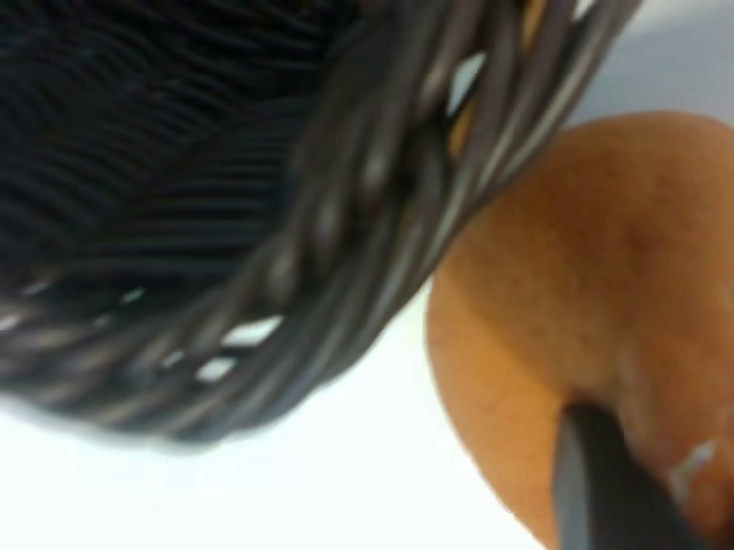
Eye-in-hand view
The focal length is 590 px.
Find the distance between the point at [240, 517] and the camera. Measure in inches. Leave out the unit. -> 7.1
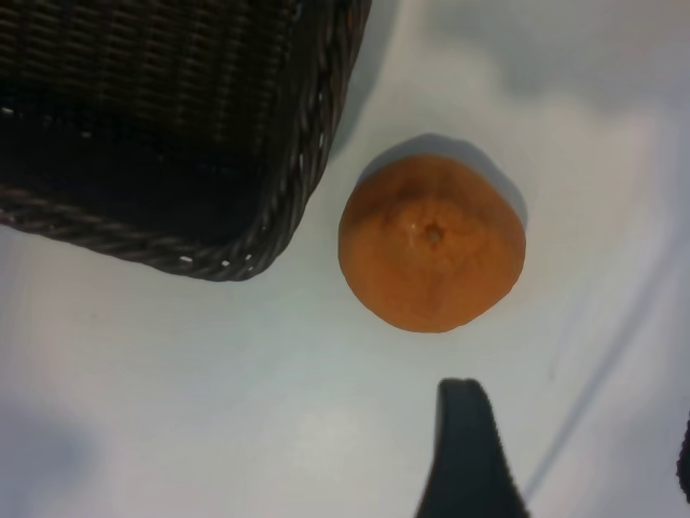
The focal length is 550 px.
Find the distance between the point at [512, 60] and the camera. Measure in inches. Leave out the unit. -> 12.4
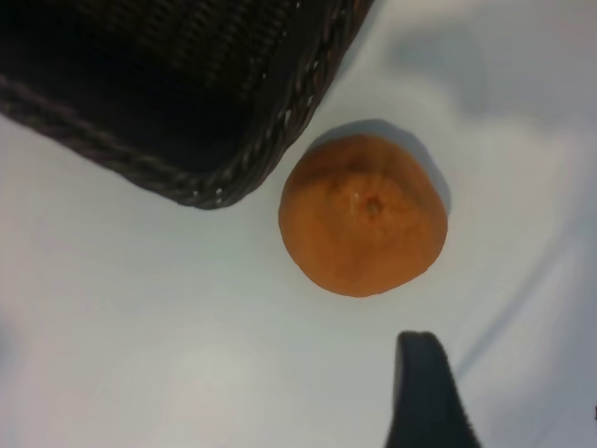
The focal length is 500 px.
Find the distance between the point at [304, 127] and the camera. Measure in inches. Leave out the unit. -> 9.6
